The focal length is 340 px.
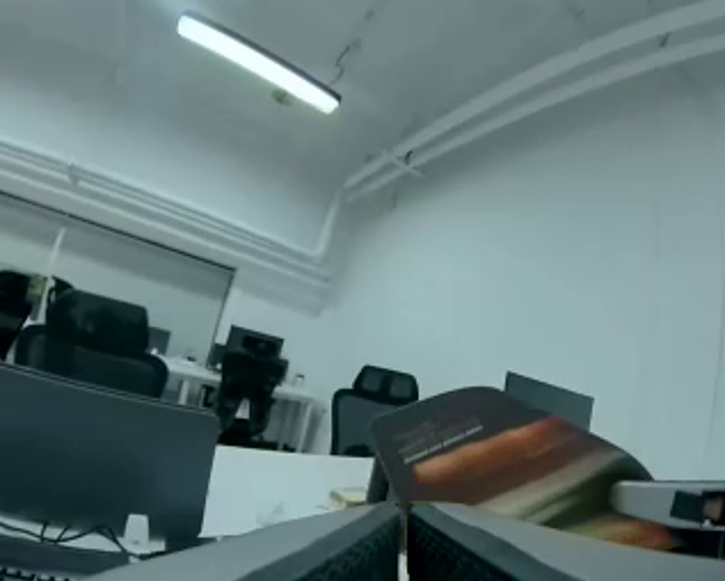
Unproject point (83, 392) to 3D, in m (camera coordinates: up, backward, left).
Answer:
(-0.144, -0.450, 0.436)

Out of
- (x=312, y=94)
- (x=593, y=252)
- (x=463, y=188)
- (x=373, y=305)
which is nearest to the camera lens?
(x=593, y=252)

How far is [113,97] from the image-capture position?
9.082 feet

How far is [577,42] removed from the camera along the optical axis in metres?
1.698

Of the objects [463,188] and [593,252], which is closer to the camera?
[593,252]

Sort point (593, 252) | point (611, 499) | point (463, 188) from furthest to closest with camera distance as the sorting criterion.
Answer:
point (463, 188) > point (593, 252) > point (611, 499)

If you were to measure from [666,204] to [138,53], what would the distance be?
161.92 inches

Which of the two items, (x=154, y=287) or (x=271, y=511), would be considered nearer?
(x=271, y=511)

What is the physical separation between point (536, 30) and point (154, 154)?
3.258 m

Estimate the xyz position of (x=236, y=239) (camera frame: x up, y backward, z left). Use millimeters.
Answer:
(477, -3089, 1138)

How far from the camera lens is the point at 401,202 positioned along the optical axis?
3241 millimetres

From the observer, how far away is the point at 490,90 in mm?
1827

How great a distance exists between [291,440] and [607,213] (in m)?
3.308

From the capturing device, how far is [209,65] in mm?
2759

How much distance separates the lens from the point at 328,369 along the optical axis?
3.337 metres

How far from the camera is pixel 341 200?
3491 millimetres

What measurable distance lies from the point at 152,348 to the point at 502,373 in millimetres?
2894

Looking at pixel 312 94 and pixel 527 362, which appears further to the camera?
pixel 312 94

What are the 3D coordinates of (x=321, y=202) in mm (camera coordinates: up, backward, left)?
(980, -3831, 460)

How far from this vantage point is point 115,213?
116.57 inches

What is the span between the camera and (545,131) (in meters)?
2.013

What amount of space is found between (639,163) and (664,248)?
1.667ft

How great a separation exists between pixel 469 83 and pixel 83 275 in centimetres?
371.3
